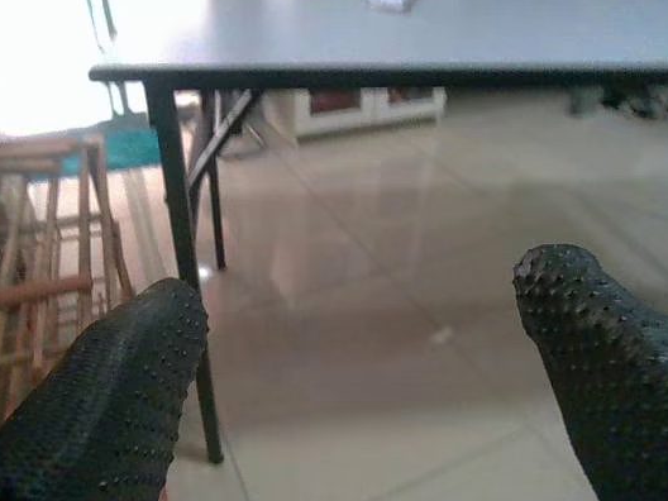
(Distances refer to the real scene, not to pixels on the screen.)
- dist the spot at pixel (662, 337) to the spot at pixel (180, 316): 7 cm
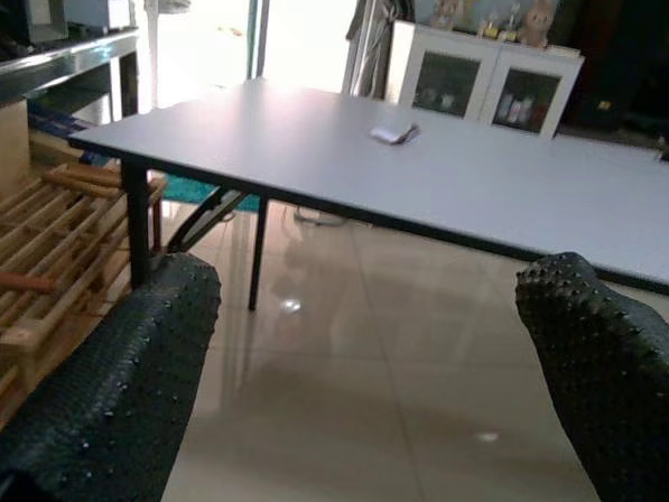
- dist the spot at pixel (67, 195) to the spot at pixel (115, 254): 18 cm
